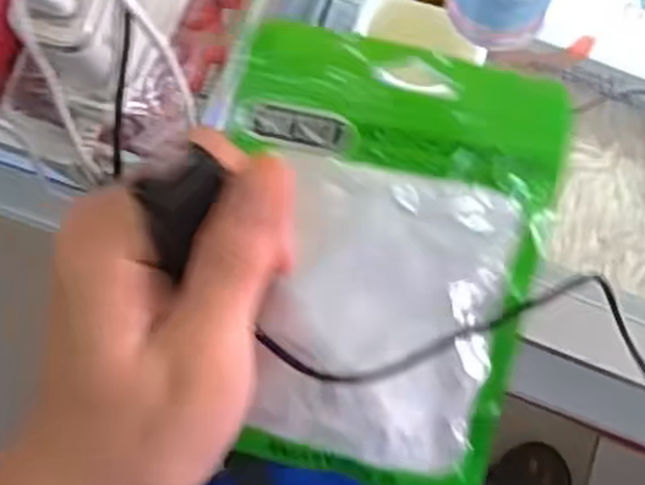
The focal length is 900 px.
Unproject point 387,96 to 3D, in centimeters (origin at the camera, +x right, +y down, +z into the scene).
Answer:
(2.0, -4.4, 27.0)

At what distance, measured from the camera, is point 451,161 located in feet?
0.889

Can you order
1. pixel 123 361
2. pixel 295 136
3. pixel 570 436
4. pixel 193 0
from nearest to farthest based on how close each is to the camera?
1. pixel 123 361
2. pixel 295 136
3. pixel 193 0
4. pixel 570 436

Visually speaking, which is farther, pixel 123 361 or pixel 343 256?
pixel 343 256

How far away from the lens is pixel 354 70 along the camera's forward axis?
27.0cm

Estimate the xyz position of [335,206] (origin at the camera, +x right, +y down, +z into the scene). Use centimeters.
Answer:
(0.4, -1.1, 27.6)

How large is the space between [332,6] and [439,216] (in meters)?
0.338

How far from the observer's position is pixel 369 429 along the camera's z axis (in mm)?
296

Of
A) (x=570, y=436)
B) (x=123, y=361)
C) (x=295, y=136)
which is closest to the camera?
(x=123, y=361)

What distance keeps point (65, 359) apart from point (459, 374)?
123 millimetres

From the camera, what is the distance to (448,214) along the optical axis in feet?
0.904

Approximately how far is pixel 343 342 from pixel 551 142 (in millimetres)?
90

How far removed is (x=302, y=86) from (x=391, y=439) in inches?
4.65

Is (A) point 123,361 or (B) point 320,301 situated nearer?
(A) point 123,361

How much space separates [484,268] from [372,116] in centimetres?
5.9

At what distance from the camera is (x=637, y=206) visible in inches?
24.13

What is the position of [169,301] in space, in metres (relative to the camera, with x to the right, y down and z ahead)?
(-0.042, 0.016, 0.250)

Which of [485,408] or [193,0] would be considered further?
[193,0]

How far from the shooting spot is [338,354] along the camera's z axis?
0.288 metres

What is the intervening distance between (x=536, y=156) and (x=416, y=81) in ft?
0.141

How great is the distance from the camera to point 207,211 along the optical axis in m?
0.247

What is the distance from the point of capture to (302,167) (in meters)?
0.272

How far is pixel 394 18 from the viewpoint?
1.889 feet
